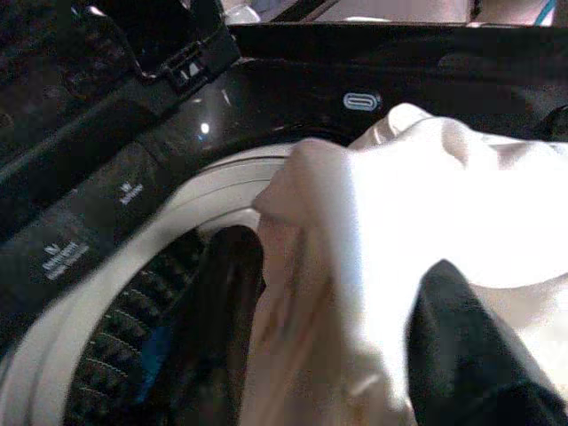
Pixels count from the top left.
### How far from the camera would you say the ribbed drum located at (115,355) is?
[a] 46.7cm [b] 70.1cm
a

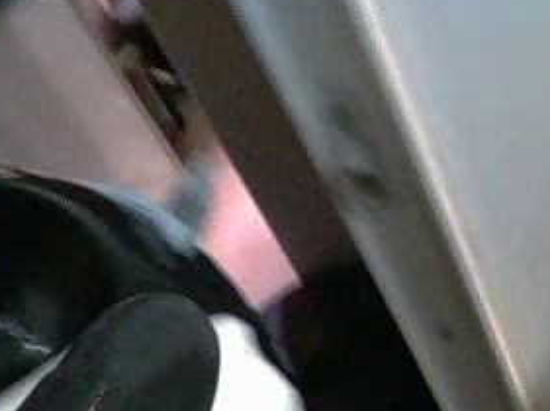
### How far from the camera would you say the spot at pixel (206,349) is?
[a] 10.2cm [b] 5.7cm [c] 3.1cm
a

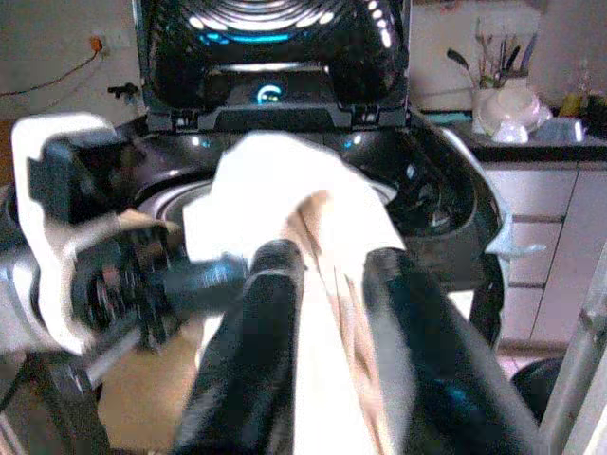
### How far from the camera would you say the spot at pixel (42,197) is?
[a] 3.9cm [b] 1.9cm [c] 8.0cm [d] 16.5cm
d

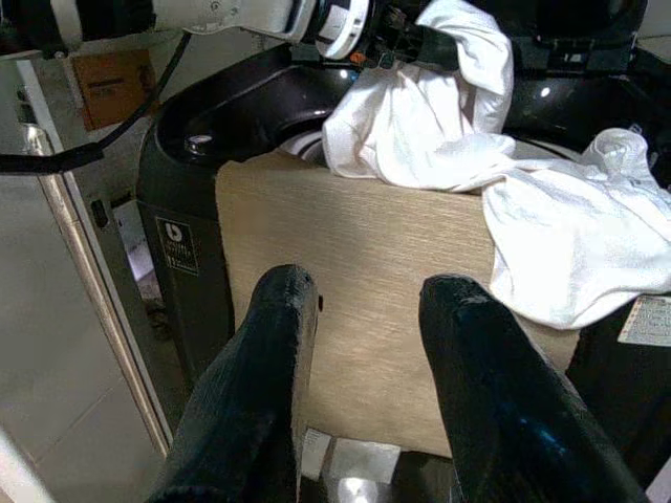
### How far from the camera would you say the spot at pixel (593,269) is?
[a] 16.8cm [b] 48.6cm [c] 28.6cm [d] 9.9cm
c

